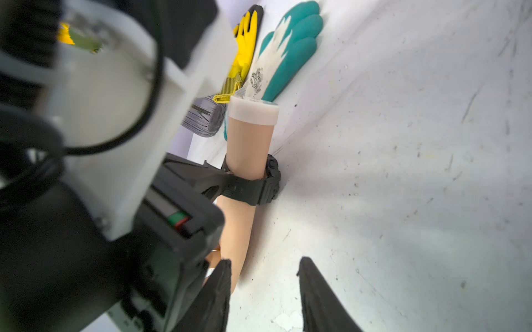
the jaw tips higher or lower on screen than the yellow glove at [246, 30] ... lower
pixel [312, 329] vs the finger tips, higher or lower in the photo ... lower
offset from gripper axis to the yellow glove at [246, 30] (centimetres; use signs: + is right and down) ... -3.8, -14.5
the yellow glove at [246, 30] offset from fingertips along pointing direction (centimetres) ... 41.2
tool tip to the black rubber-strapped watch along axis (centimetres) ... 9.0
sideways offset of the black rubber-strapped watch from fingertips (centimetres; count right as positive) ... -0.6
